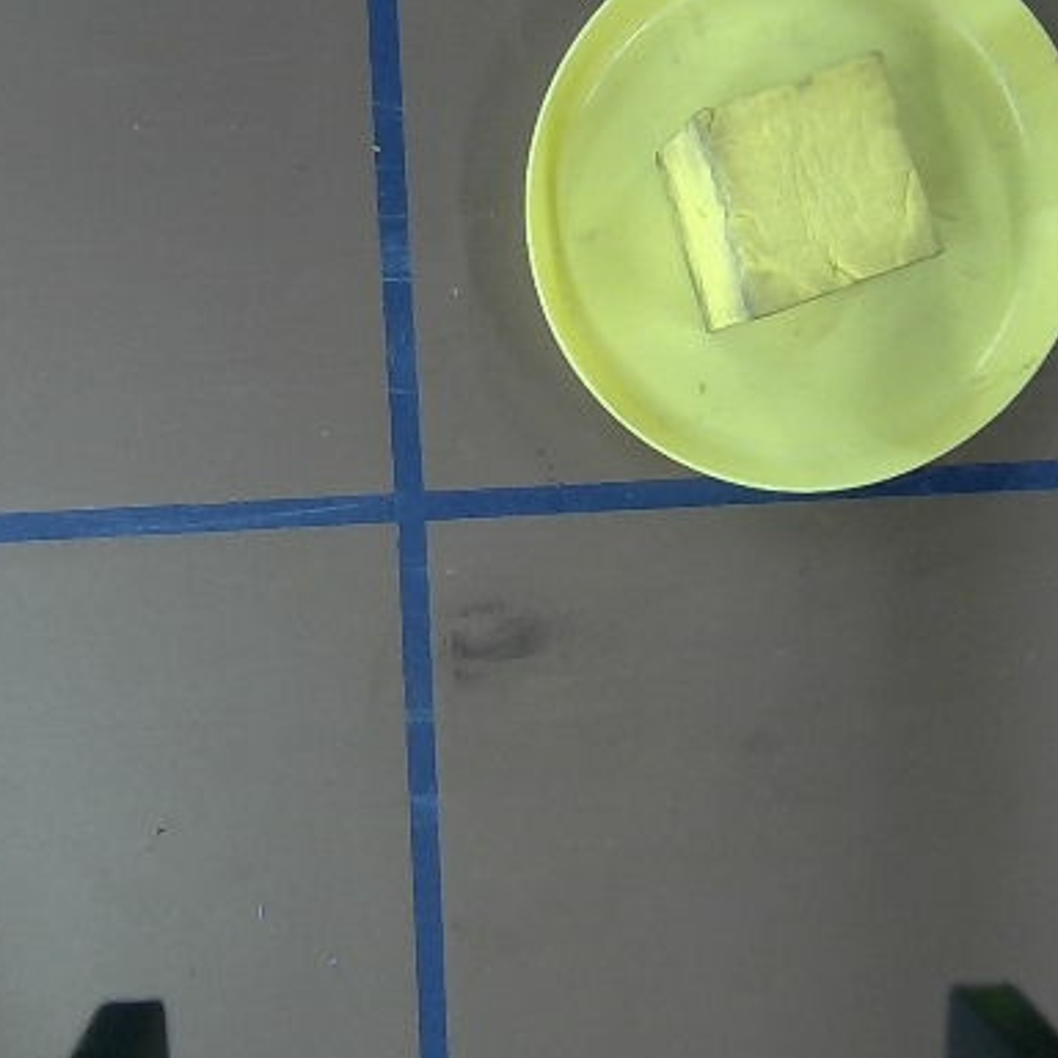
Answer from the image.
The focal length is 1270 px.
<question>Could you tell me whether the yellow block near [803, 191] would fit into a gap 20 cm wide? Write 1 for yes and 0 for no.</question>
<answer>1</answer>
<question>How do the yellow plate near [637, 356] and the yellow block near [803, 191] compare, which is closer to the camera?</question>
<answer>The yellow block.</answer>
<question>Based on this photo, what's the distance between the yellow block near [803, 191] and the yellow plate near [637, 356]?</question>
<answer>3.2 in.</answer>
